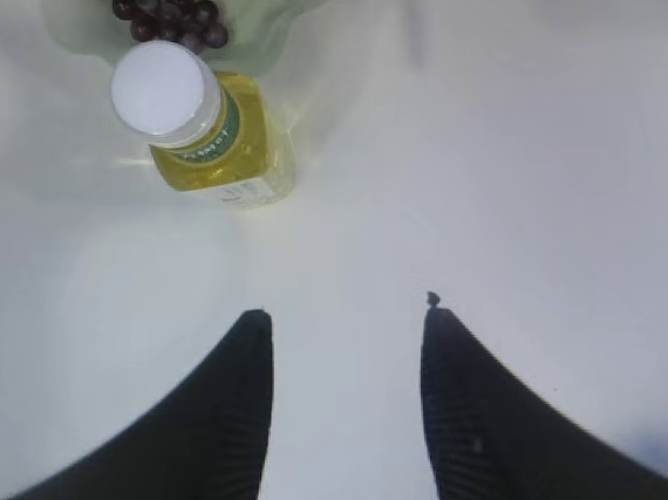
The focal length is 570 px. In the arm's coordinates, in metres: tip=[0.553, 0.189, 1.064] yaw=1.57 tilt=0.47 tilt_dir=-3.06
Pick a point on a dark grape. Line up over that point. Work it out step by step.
Dark grape: pixel (216, 34)
Where the gripper would land: (356, 284)
Error right in the image ≈ -0.104 m
Error up in the image ≈ 0.182 m
Image right, in the arm's axes = (cos(yaw), sin(yaw)) = (cos(1.57), sin(1.57)) = (0.001, 1.000)
Image up, in the arm's axes = (-sin(yaw), cos(yaw)) = (-1.000, 0.001)
Move = error right × image right + error up × image up = -0.104 × (0.001, 1.000) + 0.182 × (-1.000, 0.001) = (-0.182, -0.104) m
New position = tip + move = (0.553, 0.189) + (-0.182, -0.104) = (0.371, 0.085) m
Length of the move = √((-0.182)² + (-0.104)²) = 0.210 m
Already lined up (within 0.02 m)? 0.210 ≥ 0.02, so no
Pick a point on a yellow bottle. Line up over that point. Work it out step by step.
Yellow bottle: pixel (213, 139)
Where the gripper would land: (356, 284)
Error right in the image ≈ -0.063 m
Error up in the image ≈ 0.071 m
Image right, in the arm's axes = (cos(yaw), sin(yaw)) = (cos(1.57), sin(1.57)) = (0.001, 1.000)
Image up, in the arm's axes = (-sin(yaw), cos(yaw)) = (-1.000, 0.001)
Move = error right × image right + error up × image up = -0.063 × (0.001, 1.000) + 0.071 × (-1.000, 0.001) = (-0.071, -0.063) m
New position = tip + move = (0.553, 0.189) + (-0.071, -0.063) = (0.482, 0.126) m
Length of the move = √((-0.071)² + (-0.063)²) = 0.095 m
Already lined up (within 0.02 m)? 0.095 ≥ 0.02, so no
